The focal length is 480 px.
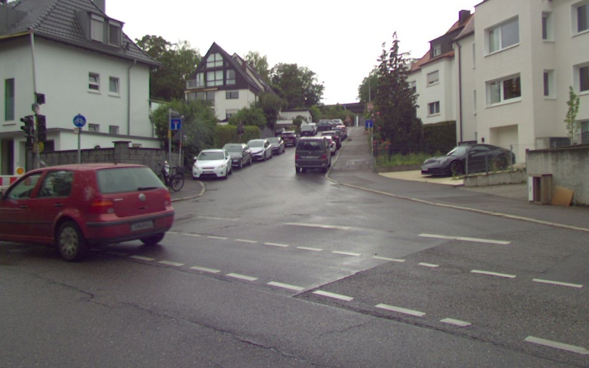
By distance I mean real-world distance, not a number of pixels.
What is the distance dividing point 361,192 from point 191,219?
38.9 ft

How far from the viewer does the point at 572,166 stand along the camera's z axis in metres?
12.8

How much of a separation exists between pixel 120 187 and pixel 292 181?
57.2 ft

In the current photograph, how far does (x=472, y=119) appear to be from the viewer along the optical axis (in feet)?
105

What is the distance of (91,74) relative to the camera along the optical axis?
88.2ft

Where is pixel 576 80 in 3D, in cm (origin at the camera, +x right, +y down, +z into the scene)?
(1421, -510, 2422)

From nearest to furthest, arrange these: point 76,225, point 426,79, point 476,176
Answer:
point 76,225 → point 476,176 → point 426,79

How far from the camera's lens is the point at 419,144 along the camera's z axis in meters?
31.9

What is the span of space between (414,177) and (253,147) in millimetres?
17700

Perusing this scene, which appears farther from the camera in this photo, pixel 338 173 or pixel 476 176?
pixel 338 173

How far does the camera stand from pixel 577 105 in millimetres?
21631

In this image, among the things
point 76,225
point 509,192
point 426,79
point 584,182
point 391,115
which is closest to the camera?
point 76,225

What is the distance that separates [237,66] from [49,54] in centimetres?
5352

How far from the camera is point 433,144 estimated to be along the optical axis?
3417cm

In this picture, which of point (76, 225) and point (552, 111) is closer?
point (76, 225)

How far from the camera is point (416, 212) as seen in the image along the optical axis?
467 inches

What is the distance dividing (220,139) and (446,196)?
21.3 metres

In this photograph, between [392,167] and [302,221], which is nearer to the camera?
[302,221]

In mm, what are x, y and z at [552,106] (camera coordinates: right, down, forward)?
(13485, -3975, 25176)

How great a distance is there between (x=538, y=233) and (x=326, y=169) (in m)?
19.7

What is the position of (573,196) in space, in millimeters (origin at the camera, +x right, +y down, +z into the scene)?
(7309, 313, 12779)

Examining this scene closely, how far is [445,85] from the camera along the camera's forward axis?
4352 centimetres

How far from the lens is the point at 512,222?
9869mm
